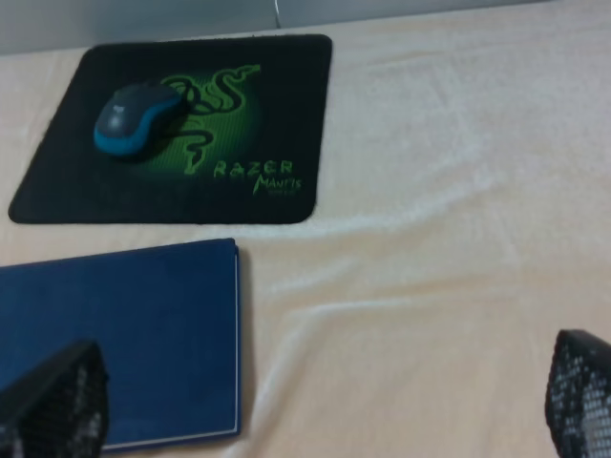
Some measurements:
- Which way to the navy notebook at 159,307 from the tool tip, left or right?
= left
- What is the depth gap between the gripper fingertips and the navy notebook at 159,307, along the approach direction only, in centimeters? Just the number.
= 27.7
